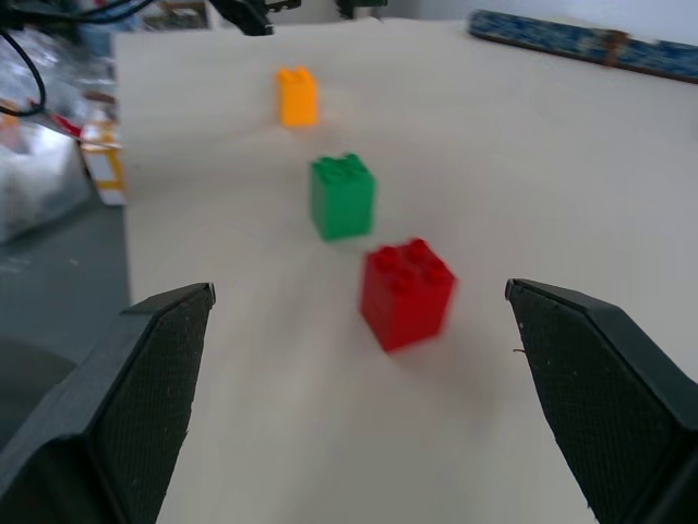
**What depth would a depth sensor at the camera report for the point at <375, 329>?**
Its depth is about 19.7 cm.

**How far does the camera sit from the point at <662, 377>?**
Maybe 6.2 cm.

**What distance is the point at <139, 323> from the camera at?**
It's 7.2 cm away.

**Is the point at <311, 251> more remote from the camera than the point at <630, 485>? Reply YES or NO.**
YES

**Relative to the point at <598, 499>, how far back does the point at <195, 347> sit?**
The point at <195, 347> is 2.1 cm farther back.

